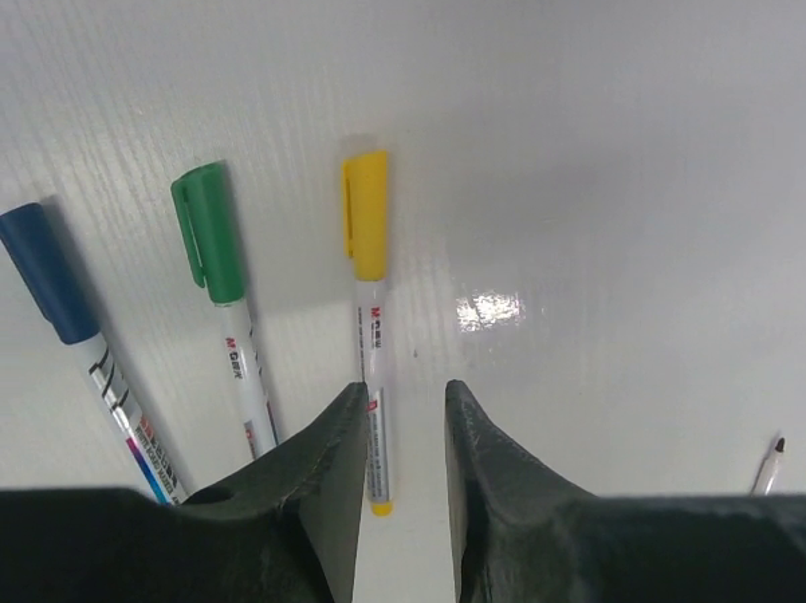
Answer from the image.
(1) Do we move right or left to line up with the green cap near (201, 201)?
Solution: Hmm, left.
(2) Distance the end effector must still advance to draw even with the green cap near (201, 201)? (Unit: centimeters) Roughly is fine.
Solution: 4 cm from the fingertips.
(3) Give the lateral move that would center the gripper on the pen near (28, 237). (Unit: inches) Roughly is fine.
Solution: Best guess: 4 in left.
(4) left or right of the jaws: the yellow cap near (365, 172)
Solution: I'm going with left.
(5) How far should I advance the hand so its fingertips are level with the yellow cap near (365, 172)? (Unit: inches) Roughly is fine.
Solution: Around 2 in forward.
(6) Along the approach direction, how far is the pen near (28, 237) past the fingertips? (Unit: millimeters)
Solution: Approx. 30 mm.
